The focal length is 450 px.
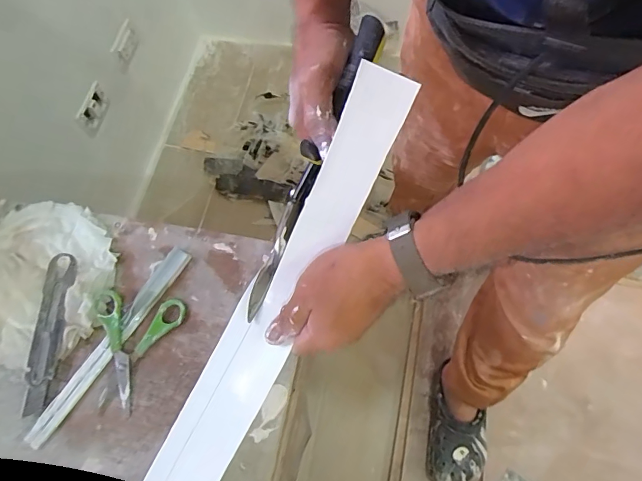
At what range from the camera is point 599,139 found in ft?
0.714

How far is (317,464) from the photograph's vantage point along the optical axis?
89.8cm

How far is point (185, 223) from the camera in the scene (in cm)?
117.4

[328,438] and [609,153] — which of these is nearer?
[609,153]

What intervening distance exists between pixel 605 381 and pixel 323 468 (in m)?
0.606

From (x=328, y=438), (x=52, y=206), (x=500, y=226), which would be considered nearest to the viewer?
(x=500, y=226)

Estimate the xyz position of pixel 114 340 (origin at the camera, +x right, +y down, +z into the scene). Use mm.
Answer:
(-203, 99, 438)

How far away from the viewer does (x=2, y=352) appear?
44.3cm

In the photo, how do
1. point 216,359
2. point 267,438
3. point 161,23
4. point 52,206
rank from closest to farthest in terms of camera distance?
point 216,359
point 267,438
point 52,206
point 161,23

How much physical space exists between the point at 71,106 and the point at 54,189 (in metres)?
0.178

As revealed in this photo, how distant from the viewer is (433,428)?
885 millimetres

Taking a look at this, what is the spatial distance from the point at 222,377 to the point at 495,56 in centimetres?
34.4

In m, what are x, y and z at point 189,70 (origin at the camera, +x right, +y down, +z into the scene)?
(-0.409, -0.528, 1.384)

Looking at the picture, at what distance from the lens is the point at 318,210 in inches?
13.20

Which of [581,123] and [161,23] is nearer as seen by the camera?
[581,123]

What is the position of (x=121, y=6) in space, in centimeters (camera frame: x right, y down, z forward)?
(-46.6, -54.6, 103.7)

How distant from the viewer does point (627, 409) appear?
0.885m

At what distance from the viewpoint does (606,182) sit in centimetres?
21.6

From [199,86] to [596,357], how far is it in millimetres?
1281

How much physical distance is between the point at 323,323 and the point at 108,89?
3.143 feet

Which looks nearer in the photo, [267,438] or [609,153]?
[609,153]

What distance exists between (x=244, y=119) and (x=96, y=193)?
442 mm

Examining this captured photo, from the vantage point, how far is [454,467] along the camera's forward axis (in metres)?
0.829
